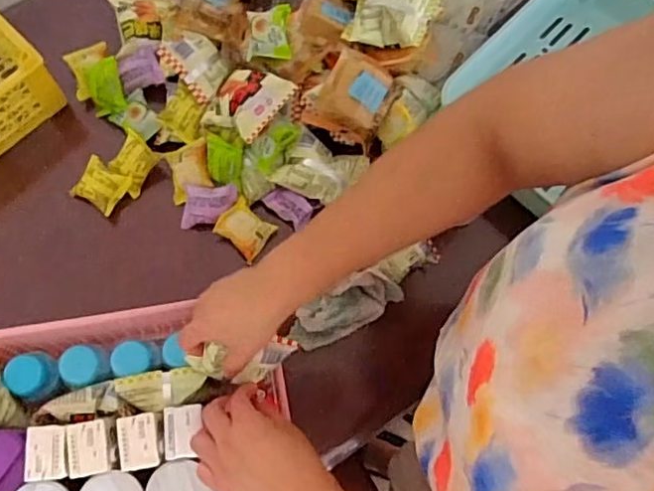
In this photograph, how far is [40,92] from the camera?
72.3 centimetres

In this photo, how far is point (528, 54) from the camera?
2.797ft

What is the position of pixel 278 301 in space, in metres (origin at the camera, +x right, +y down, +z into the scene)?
(-0.043, 0.048, 0.499)

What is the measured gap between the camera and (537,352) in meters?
0.337

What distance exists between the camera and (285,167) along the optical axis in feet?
2.365

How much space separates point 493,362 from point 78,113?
2.178ft

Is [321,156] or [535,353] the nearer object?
[535,353]

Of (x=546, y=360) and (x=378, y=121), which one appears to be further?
(x=378, y=121)

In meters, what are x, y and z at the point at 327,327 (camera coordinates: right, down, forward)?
(-0.001, 0.098, 0.705)

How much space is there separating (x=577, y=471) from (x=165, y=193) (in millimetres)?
627

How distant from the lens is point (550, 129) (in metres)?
0.397

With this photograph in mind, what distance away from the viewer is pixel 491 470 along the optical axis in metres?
0.335

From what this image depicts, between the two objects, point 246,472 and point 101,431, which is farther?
point 101,431

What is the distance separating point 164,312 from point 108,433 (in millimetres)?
132

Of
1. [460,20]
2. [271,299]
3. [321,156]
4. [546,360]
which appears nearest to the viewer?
[546,360]

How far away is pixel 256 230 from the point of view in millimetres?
717

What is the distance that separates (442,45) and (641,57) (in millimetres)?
520

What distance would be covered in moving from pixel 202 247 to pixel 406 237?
0.370m

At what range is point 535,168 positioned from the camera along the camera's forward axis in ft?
1.426

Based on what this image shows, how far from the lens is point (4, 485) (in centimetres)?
54.5

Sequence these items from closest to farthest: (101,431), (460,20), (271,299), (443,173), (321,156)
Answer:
(443,173) → (271,299) → (101,431) → (321,156) → (460,20)

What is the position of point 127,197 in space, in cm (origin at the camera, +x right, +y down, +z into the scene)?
(-26.0, -6.3, 73.7)

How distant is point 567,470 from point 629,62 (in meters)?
0.230
